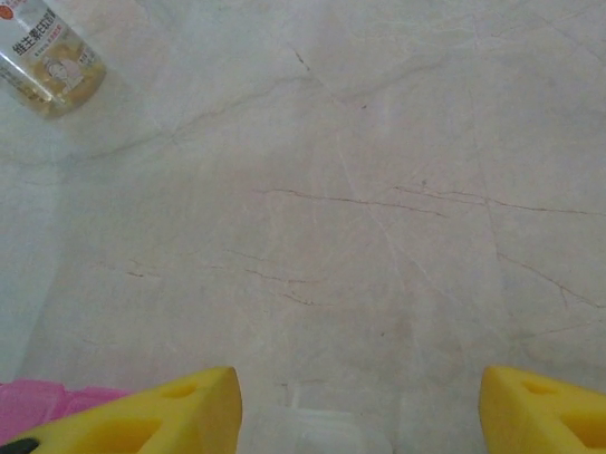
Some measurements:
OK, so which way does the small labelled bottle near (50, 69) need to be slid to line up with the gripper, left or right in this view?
right
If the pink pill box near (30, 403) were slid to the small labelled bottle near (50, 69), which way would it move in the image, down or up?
up
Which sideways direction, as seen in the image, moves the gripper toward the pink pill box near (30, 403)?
left
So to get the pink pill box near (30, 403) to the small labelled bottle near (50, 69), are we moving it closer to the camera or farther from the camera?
farther
